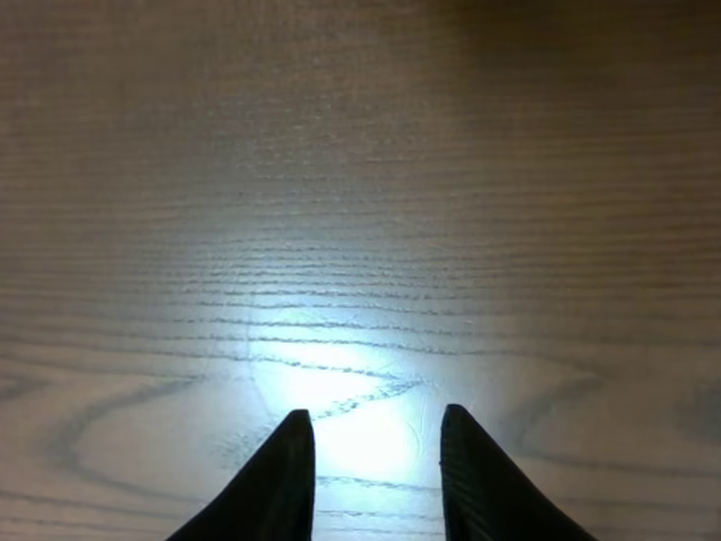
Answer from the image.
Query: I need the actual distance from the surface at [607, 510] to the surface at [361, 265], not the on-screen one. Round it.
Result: 18 centimetres
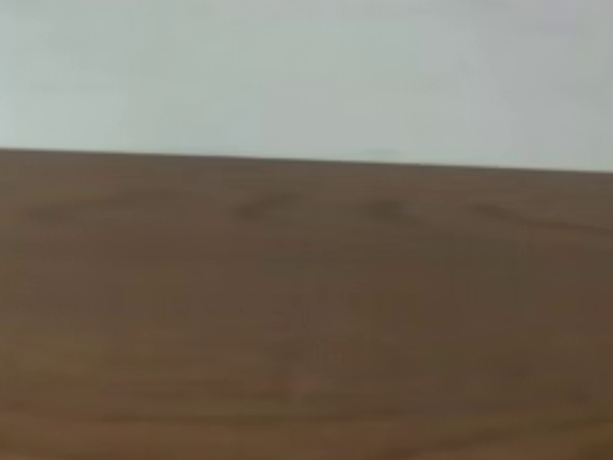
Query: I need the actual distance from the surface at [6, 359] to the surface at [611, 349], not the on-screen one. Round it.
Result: 31 centimetres
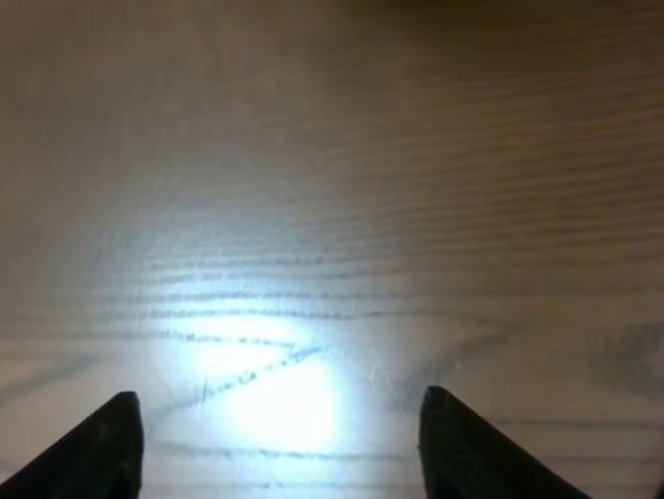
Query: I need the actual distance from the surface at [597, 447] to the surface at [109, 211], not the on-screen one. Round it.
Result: 26 centimetres
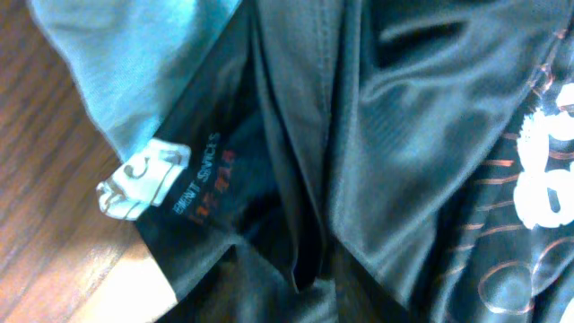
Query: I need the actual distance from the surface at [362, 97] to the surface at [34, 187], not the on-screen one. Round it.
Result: 11 centimetres
